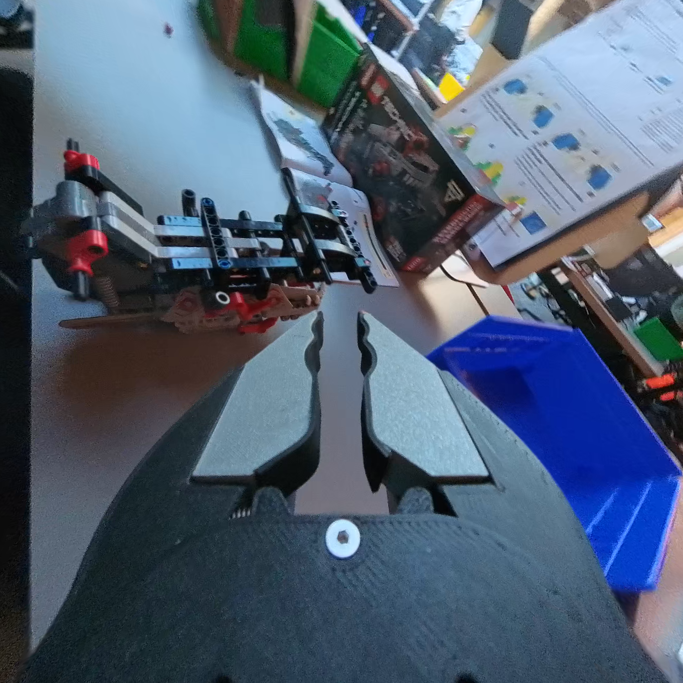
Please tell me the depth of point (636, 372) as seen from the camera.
Roughly 1540 mm.
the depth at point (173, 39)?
Roughly 404 mm.
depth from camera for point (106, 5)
Roughly 356 mm.
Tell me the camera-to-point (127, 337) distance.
Roughly 187 mm.
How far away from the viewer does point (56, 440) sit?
Roughly 145 mm.
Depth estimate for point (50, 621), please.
Roughly 118 mm.
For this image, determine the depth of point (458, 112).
Roughly 493 mm.
